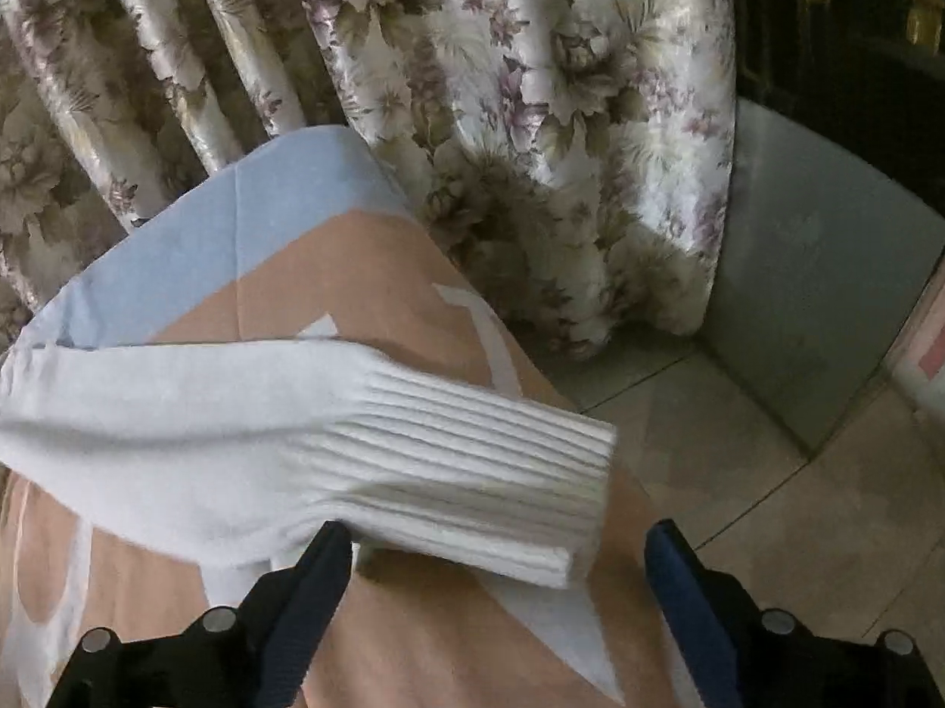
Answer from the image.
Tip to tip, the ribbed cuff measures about 8.2 centimeters.
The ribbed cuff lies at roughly 12.5 centimeters from the camera.
